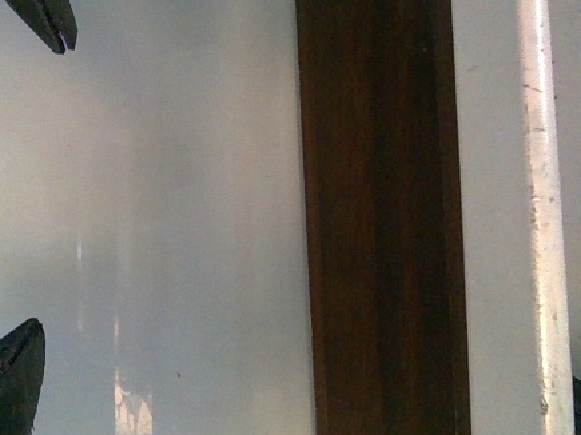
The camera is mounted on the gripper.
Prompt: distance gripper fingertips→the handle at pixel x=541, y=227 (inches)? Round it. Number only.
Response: 2

